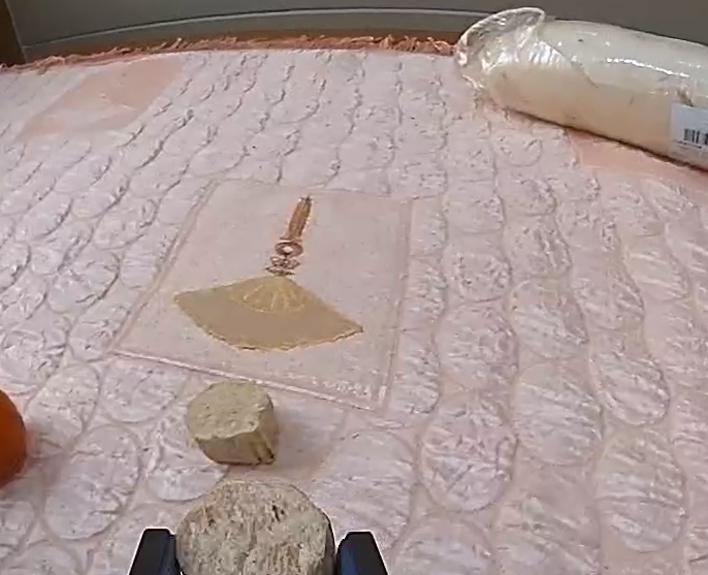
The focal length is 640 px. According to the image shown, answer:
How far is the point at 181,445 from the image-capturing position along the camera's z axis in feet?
0.633

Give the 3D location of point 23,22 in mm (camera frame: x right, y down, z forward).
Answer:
(-409, -367, 702)

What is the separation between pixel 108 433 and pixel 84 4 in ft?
2.208

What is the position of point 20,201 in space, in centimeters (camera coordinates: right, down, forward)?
(-18.9, -5.5, 33.0)

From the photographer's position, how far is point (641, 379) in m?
0.210

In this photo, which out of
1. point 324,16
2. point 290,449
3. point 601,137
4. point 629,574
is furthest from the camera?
point 324,16

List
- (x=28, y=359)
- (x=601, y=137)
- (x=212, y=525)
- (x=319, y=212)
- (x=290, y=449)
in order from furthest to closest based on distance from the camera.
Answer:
(x=601, y=137) → (x=319, y=212) → (x=28, y=359) → (x=290, y=449) → (x=212, y=525)

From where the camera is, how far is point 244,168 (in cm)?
33.5

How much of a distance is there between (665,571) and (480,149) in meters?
0.245

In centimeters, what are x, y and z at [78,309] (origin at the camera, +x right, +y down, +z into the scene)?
(-11.5, 0.7, 25.0)

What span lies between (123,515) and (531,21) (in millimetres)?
332

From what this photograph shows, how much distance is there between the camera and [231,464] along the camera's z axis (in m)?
0.186

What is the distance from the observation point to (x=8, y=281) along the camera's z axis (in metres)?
0.269

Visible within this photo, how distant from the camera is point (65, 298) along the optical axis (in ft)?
0.838

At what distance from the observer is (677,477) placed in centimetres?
17.5

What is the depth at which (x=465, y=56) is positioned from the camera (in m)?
0.373

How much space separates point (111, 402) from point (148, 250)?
93 mm

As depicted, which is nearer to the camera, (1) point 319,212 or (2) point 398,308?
(2) point 398,308

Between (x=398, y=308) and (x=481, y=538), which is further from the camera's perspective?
(x=398, y=308)

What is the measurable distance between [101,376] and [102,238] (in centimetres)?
9.7

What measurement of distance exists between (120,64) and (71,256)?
1.018 feet

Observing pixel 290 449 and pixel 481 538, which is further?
pixel 290 449

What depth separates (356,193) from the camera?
0.310m
